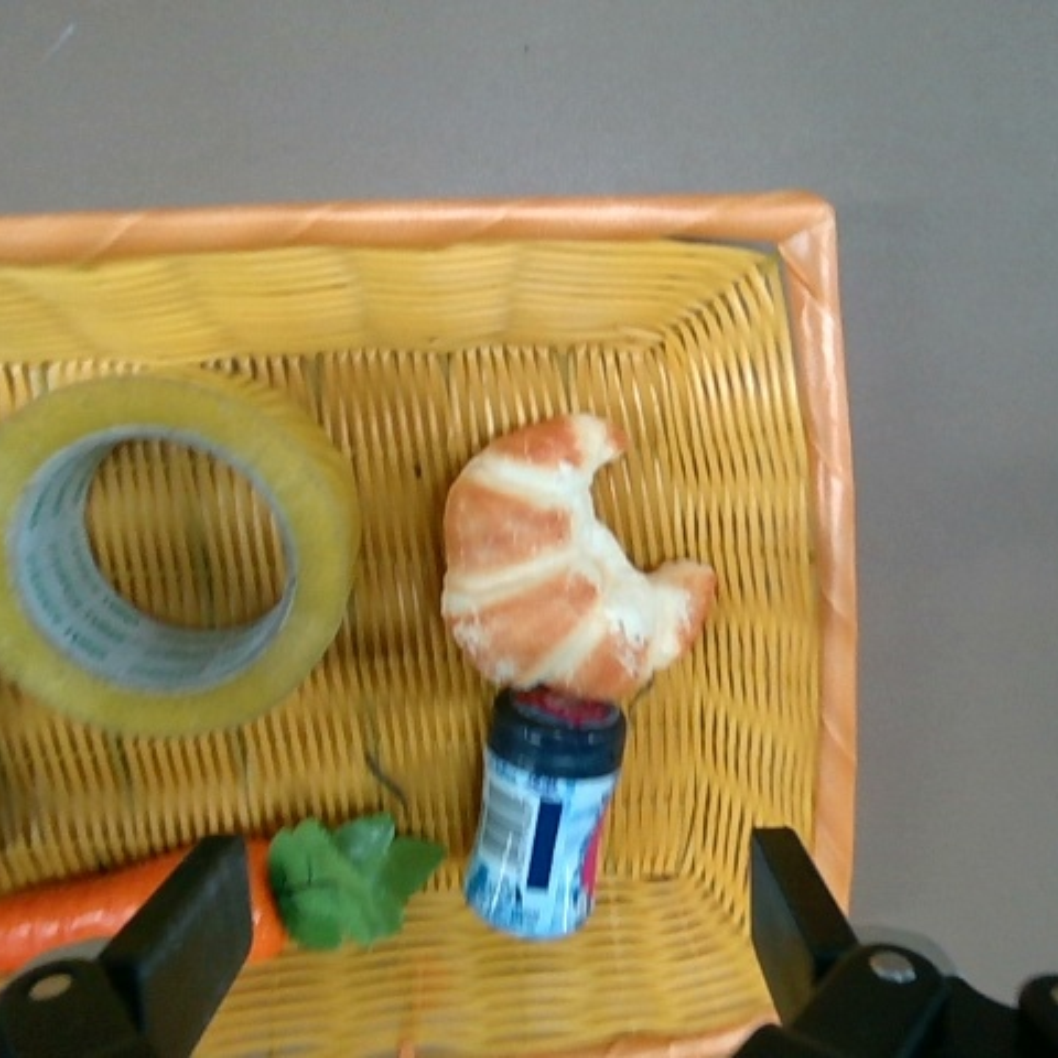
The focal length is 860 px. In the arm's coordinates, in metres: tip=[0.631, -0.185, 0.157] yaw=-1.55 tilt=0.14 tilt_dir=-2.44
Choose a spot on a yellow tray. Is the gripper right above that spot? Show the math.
Yellow tray: at (428, 325)
Where the gripper would land: (489, 644)
Gap right in the picture ≈ -0.015 m
Gap up in the picture ≈ 0.099 m
Picture right, in the arm's axes = (cos(yaw), sin(yaw)) = (cos(-1.55), sin(-1.55)) = (0.021, -1.000)
Picture up, in the arm's axes = (-sin(yaw), cos(yaw)) = (1.000, 0.021)
Move = gap right · picture right + gap up · picture up = -0.015 · (0.021, -1.000) + 0.099 · (1.000, 0.021) = (0.099, 0.017) m
Target = tip + move = (0.631, -0.185) + (0.099, 0.017) = (0.730, -0.168) m
Length of the move = √(0.099² + 0.017²) = 0.100 m
Lined up (within 0.02 m)? 0.100 ≥ 0.02, so no
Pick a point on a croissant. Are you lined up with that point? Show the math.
Croissant: at (545, 605)
Where the gripper would land: (489, 644)
Gap right in the picture ≈ 0.018 m
Gap up in the picture ≈ 0.013 m
Picture right, in the arm's axes = (cos(yaw), sin(yaw)) = (cos(-1.55), sin(-1.55)) = (0.021, -1.000)
Picture up, in the arm's axes = (-sin(yaw), cos(yaw)) = (1.000, 0.021)
Move = gap right · picture right + gap up · picture up = 0.018 · (0.021, -1.000) + 0.013 · (1.000, 0.021) = (0.013, -0.018) m
Target = tip + move = (0.631, -0.185) + (0.013, -0.018) = (0.644, -0.203) m
Length of the move = √(0.013² + (-0.018)²) = 0.022 m
Lined up (within 0.02 m)? 0.022 ≥ 0.02, so no
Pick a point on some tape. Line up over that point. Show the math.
Tape: at (36, 600)
Where the gripper would land: (489, 644)
Gap right in the picture ≈ -0.135 m
Gap up in the picture ≈ 0.021 m
Picture right, in the arm's axes = (cos(yaw), sin(yaw)) = (cos(-1.55), sin(-1.55)) = (0.021, -1.000)
Picture up, in the arm's axes = (-sin(yaw), cos(yaw)) = (1.000, 0.021)
Move = gap right · picture right + gap up · picture up = -0.135 · (0.021, -1.000) + 0.021 · (1.000, 0.021) = (0.018, 0.135) m
Target = tip + move = (0.631, -0.185) + (0.018, 0.135) = (0.649, -0.050) m
Length of the move = √(0.018² + 0.135²) = 0.136 m
Lined up to begin with (within 0.02 m)? 0.136 ≥ 0.02, so no
